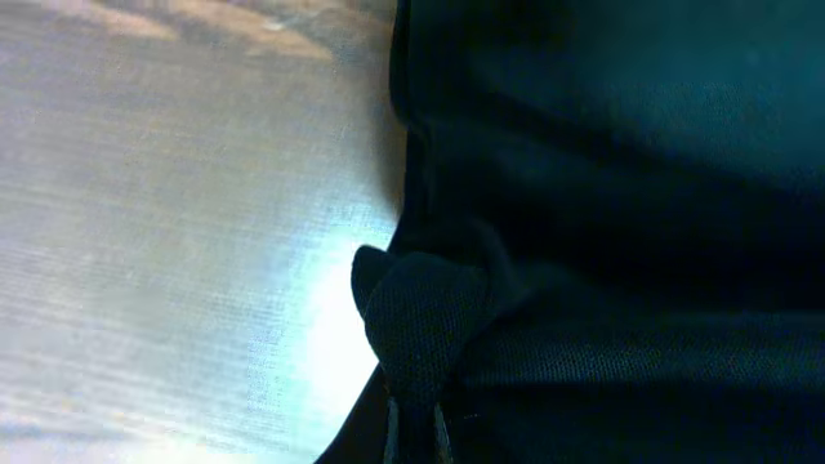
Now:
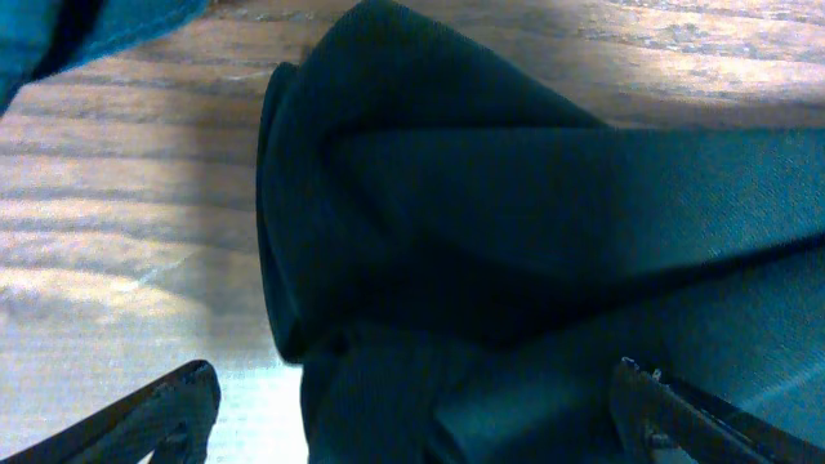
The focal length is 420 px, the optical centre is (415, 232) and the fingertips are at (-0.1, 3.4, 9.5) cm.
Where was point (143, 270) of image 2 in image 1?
[289, 14]
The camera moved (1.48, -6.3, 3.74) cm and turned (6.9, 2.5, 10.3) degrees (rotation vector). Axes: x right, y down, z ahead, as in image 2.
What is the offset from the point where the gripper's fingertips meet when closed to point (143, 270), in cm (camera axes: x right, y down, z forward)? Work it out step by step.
Same point in image 1: (289, 14)
Lens distortion: small
Corrected for the turn = (289, 14) rotated by (-6.9, -2.5, -10.3) degrees = (244, 98)
Parallax in y = 98 - 270 = -172 px
Pixels from centre = 98 - 232 = -134 px
Depth = (focal length · move down - pixels from centre · move ahead) / parallax = (420 · (-6.3) - (-134) · 3.74) / (-172) = (-2646 - (-501.16)) / (-172) = -2144.84 / (-172) = 12.5 cm
Right of the camera = (x - centre x) · depth / focal length = (143 - 415) · 12.5 / 420 = -8.1 cm
Down from the camera = (y - centre y) · depth / focal length = (270 - 232) · 12.5 / 420 = 1.1 cm
From the fingertips = (right, down, depth) - fingertips = (-8.1, 1.1, 12.5) - (-0.1, 3.4, 9.5) = (-8.0, -2.3, 3.0) cm
Between the fingers? no
